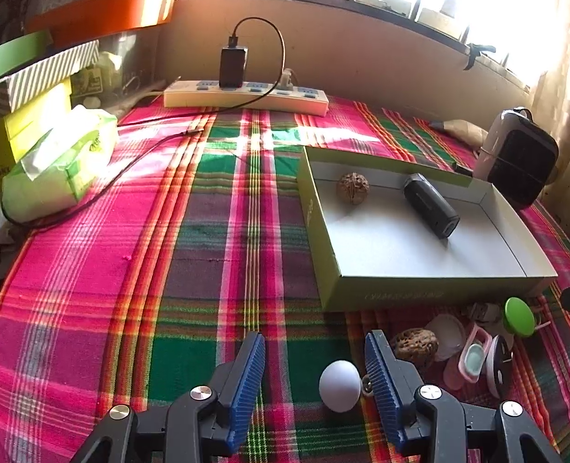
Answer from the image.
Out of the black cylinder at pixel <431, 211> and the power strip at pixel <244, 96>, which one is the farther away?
the power strip
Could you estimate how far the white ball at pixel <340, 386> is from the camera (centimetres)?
11.2 cm
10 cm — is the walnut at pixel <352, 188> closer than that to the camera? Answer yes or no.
no
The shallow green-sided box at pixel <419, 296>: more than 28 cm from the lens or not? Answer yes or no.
no
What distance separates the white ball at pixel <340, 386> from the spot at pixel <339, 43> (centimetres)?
61.3 cm
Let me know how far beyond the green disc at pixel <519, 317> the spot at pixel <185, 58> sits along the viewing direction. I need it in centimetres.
35.8 cm
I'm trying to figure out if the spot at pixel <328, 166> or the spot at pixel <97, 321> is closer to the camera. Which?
the spot at pixel <97, 321>
